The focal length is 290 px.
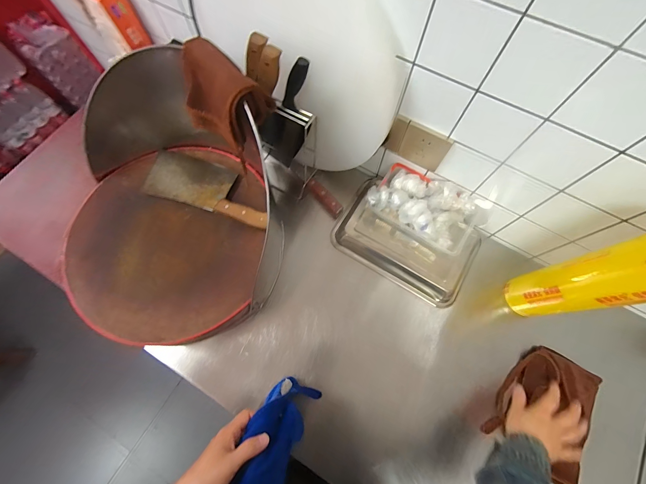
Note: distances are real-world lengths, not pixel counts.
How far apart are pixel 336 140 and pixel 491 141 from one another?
27.5cm

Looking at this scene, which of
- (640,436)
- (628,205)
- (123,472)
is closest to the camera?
(628,205)

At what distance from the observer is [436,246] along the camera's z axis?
1.903 ft

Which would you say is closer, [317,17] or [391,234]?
[317,17]

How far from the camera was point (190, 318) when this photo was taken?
528mm

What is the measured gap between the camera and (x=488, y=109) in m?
0.427

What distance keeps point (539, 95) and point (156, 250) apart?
0.696 m

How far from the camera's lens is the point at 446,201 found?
1.847 ft

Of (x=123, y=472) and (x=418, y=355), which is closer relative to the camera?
(x=418, y=355)

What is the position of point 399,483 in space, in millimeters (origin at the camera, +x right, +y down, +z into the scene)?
(138, 437, 518)

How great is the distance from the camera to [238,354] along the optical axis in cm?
58.9

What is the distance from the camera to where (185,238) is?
1.939 feet

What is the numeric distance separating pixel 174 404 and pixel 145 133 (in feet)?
4.014

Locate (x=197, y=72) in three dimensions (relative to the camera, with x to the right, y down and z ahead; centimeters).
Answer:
(-18.4, -24.8, 41.9)

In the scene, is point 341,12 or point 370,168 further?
point 370,168

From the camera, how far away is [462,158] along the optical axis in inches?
20.75

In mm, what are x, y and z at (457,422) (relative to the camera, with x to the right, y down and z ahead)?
(263, 353, 558)

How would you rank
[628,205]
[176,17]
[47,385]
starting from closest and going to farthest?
[628,205] < [176,17] < [47,385]

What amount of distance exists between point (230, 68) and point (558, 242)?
2.226 feet

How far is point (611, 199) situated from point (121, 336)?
2.856 feet

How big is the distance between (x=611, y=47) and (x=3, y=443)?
234.3 cm

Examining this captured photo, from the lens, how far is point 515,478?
39.2 centimetres

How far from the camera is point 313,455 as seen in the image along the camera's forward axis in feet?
1.723
